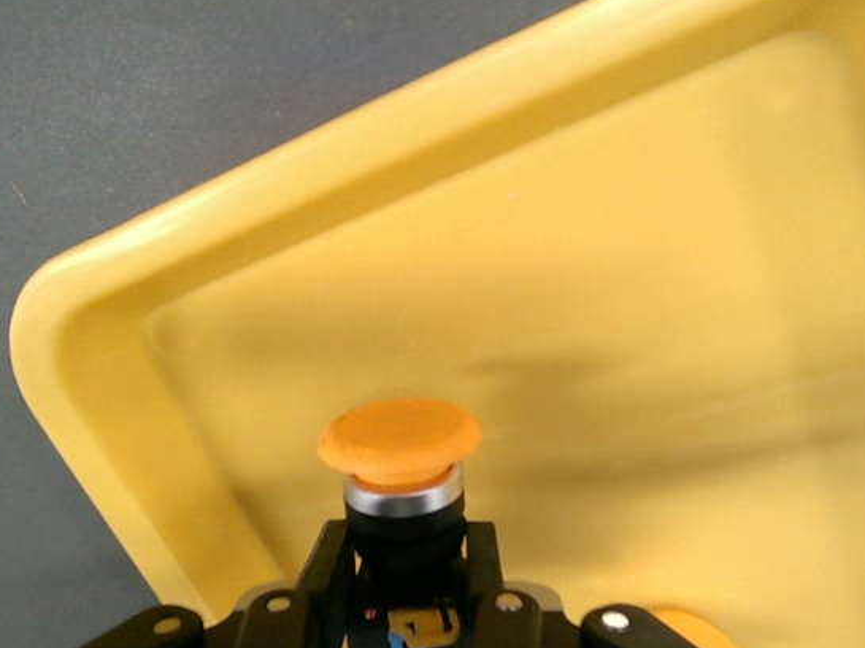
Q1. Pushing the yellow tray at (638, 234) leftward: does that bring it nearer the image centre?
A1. yes

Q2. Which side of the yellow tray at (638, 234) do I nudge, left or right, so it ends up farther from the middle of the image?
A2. left

